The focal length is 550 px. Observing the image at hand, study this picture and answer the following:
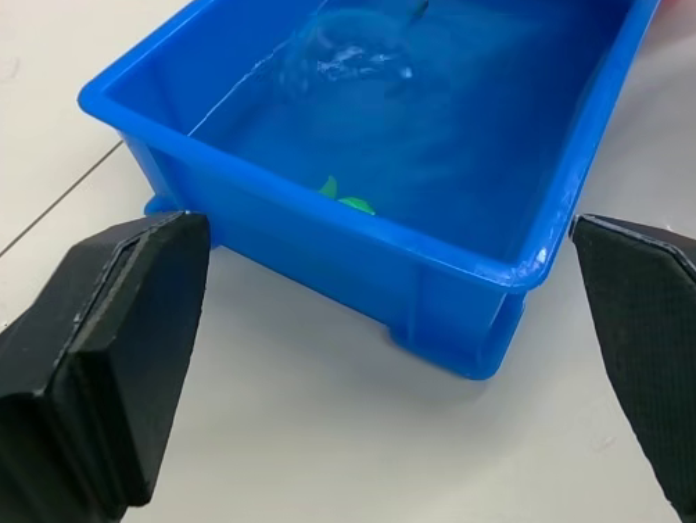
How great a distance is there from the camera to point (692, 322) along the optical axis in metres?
0.07

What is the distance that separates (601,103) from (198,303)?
0.18 meters

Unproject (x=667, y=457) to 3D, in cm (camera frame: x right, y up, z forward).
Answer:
(4.2, -2.6, 7.1)

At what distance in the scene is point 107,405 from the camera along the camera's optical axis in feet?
0.20

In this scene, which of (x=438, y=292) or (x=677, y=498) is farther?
(x=438, y=292)

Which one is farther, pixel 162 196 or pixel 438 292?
pixel 162 196

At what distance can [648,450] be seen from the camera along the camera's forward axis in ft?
0.25

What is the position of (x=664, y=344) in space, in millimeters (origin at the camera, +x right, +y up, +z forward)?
(42, -11, 71)

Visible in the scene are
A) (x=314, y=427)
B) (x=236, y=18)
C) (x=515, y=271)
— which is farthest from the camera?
(x=236, y=18)

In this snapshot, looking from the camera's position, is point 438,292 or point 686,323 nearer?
point 686,323

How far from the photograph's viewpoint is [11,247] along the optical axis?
11.16 inches

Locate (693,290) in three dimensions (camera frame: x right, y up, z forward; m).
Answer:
(0.043, -0.004, 0.065)

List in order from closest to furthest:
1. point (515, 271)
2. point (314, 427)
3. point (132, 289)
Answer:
point (132, 289)
point (515, 271)
point (314, 427)

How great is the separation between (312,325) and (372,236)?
0.264ft

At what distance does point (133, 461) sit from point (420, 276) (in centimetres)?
13.0

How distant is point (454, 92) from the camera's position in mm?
296

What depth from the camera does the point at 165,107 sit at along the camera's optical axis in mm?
256

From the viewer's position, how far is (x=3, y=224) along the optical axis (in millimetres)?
289

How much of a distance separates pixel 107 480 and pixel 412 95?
0.27 m

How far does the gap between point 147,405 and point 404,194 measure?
0.676 feet

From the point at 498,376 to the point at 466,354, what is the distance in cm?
1.9

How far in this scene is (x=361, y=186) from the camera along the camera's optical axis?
0.27 meters

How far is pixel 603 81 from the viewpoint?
211mm
